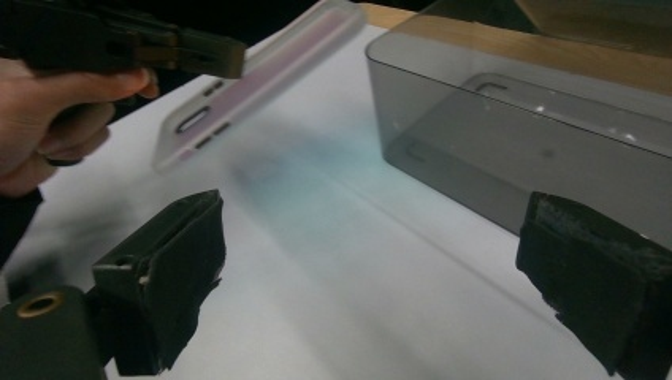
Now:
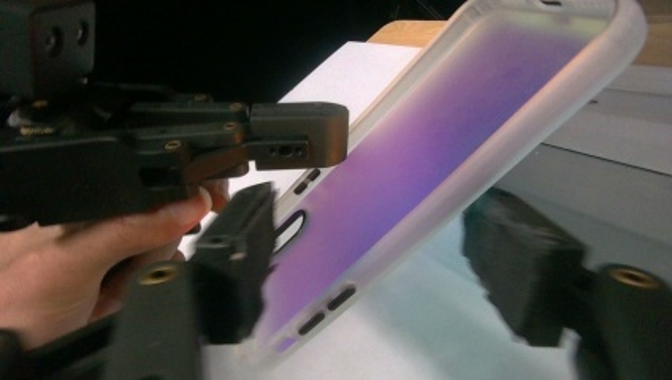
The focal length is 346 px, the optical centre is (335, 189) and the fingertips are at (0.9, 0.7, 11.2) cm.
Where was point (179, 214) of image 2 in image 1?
[124, 82]
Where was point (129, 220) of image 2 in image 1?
[89, 75]
